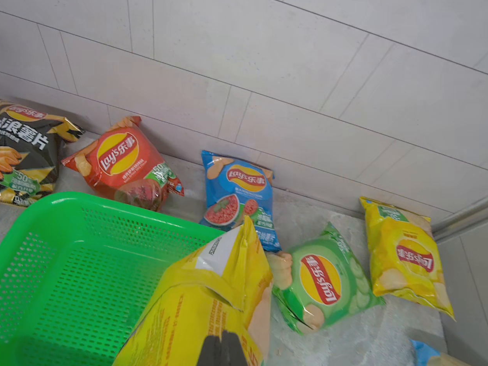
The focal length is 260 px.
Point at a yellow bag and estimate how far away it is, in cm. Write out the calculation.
Position in the image: (405, 258)
Edges: (370, 262), (439, 253)
Size in the image = sqrt((439 - 370)^2 + (262 - 253)^2) = 70 px
Real size: about 13.8 cm
Distance = focal length * real size / size in the image = 260 * 13.8 / 70 = 51.3 cm
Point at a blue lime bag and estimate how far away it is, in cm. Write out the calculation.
Position in the image: (237, 182)
Edges: (206, 200), (271, 201)
Size in the image = sqrt((271 - 206)^2 + (201 - 200)^2) = 65 px
Real size: about 12.3 cm
Distance = focal length * real size / size in the image = 260 * 12.3 / 65 = 49.2 cm
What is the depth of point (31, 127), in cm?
45.0
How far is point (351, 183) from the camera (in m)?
0.574
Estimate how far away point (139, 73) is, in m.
0.456
